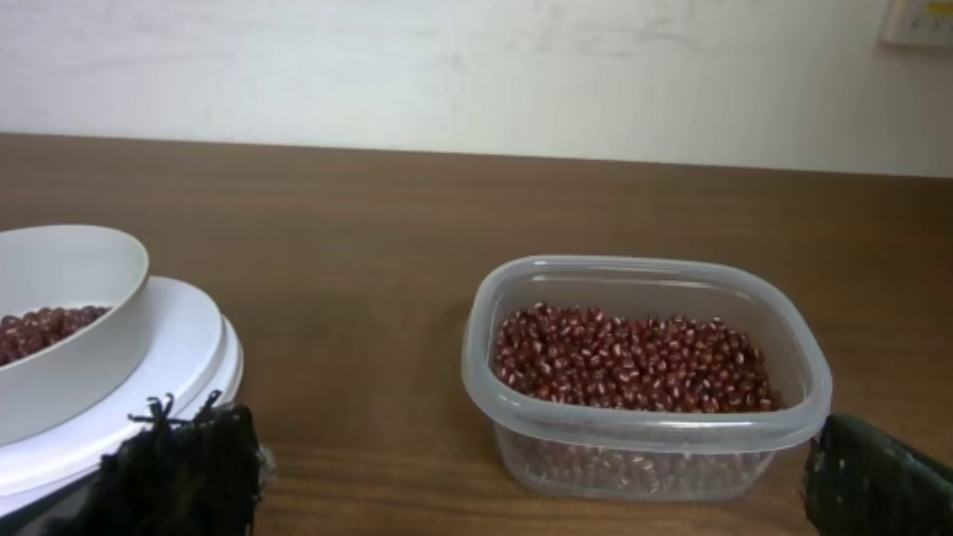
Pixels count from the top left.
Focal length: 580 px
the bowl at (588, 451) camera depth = 23.9 cm
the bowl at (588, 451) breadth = 15.6 cm
